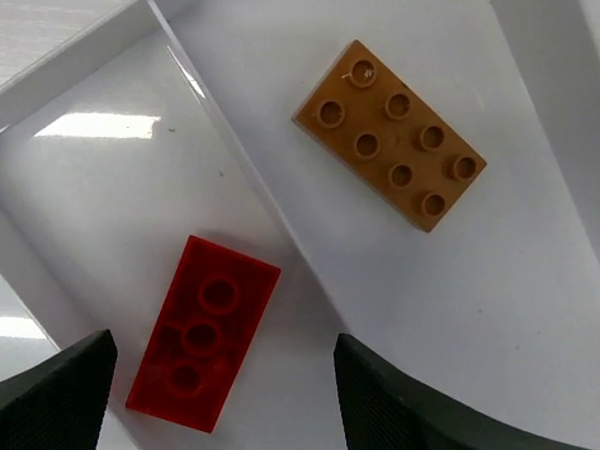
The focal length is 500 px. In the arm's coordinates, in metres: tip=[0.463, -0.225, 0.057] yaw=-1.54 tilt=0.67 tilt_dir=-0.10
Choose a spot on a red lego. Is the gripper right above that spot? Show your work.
Red lego: at (220, 292)
Spot straight below the gripper: (219, 326)
Gap right in the image ≈ 0.000 m
Gap up in the image ≈ 0.012 m
Image right, in the arm's axes = (cos(yaw), sin(yaw)) = (cos(-1.54), sin(-1.54)) = (0.031, -1.000)
Image up, in the arm's axes = (-sin(yaw), cos(yaw)) = (1.000, 0.031)
Move = gap right * image right + gap up * image up = 0.000 * (0.031, -1.000) + 0.012 * (1.000, 0.031) = (0.012, 0.000) m
Target = tip + move = (0.463, -0.225) + (0.012, 0.000) = (0.475, -0.225) m
Length of the move = sqrt(0.012^2 + 0.000^2) = 0.012 m
Lined up (within 0.02 m)? 0.012 < 0.02, so yes
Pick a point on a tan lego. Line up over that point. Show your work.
Tan lego: at (363, 113)
Spot straight below the gripper: (219, 326)
Gap right in the image ≈ 0.047 m
Gap up in the image ≈ 0.069 m
Image right, in the arm's axes = (cos(yaw), sin(yaw)) = (cos(-1.54), sin(-1.54)) = (0.031, -1.000)
Image up, in the arm's axes = (-sin(yaw), cos(yaw)) = (1.000, 0.031)
Move = gap right * image right + gap up * image up = 0.047 * (0.031, -1.000) + 0.069 * (1.000, 0.031) = (0.070, -0.045) m
Target = tip + move = (0.463, -0.225) + (0.070, -0.045) = (0.533, -0.270) m
Length of the move = sqrt(0.070^2 + (-0.045)^2) = 0.083 m
Lined up before moving (within 0.02 m)? 0.083 >= 0.02, so no
